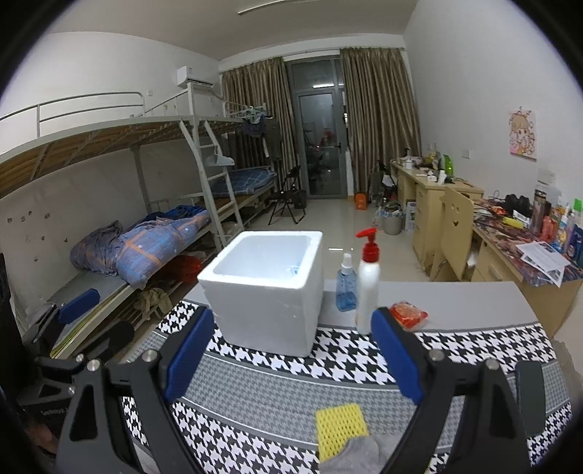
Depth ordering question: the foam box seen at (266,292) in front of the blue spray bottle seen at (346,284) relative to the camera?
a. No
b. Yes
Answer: b. Yes
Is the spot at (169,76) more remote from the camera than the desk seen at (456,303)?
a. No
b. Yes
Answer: b. Yes
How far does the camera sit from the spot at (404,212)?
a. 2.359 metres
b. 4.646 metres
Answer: a. 2.359 metres
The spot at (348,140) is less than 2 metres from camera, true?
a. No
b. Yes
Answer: a. No
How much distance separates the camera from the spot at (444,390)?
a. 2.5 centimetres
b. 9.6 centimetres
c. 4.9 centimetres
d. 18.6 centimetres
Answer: c. 4.9 centimetres
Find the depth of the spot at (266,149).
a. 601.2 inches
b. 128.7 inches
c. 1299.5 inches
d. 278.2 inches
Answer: b. 128.7 inches
